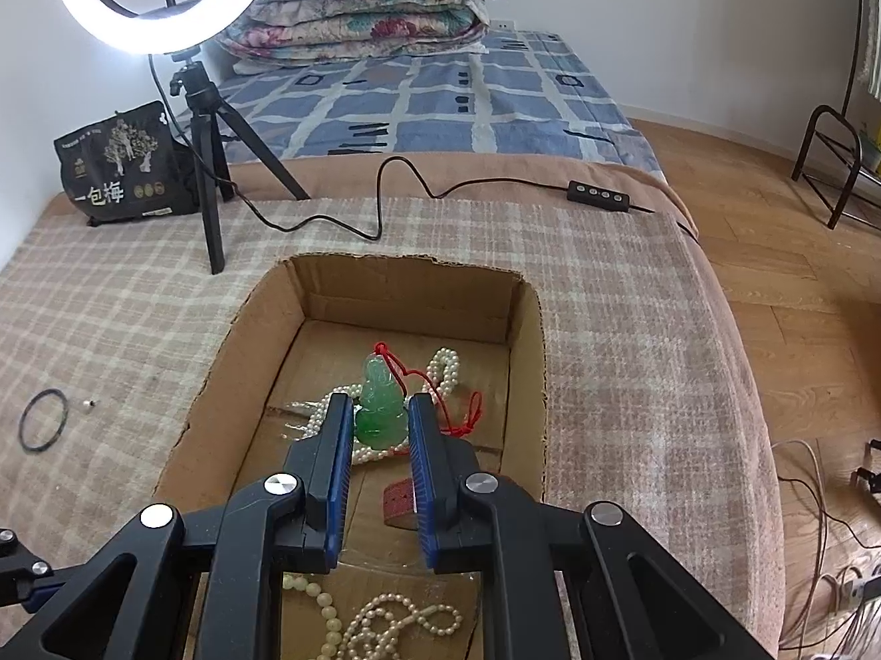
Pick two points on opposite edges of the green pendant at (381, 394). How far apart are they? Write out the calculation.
True size ~ 3.3 cm
Opposite edges: (381, 357), (381, 449)
Size in pixels = 449 - 357 = 92 px
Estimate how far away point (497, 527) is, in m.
0.065
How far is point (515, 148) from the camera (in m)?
0.494
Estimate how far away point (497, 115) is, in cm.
58.2
